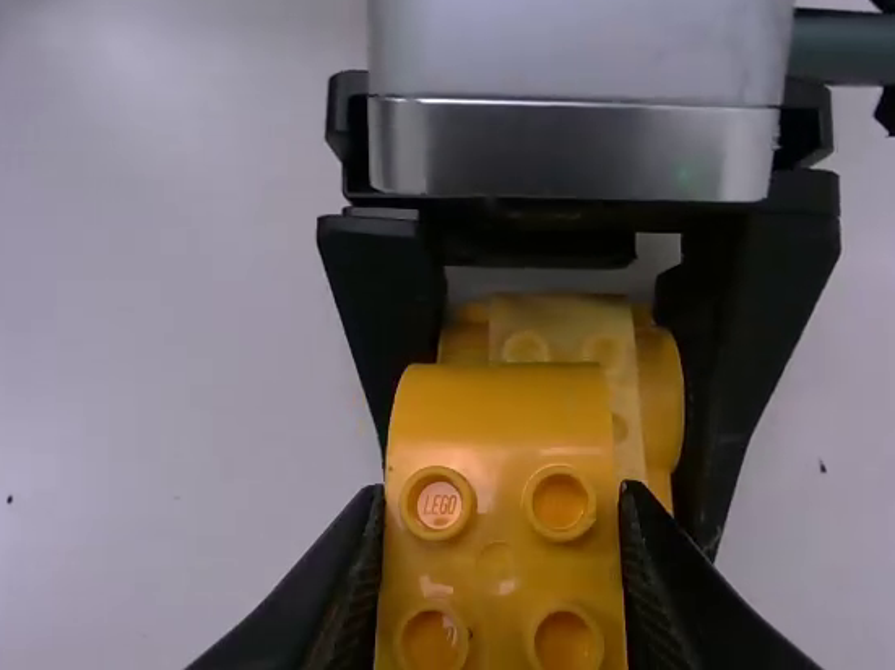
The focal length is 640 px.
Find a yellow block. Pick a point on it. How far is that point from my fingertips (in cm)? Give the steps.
Where the fingertips would meet: pixel (505, 521), depth ≈ 9.5 cm
Yellow block: pixel (501, 539), depth ≈ 8.4 cm
Forward = object depth − fingertip depth = 8.4 − 9.5 = -1.1 cm
Right of the fingertips ≈ -0.1 cm
Down from the fingertips ≈ -0.2 cm
Total distance = √(forward² + right² + down²) = √((-1.1)² + (-0.1)² + (-0.2)²) = 1.1 cm
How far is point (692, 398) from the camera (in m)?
0.129
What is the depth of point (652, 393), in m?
0.127
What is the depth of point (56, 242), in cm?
20.4
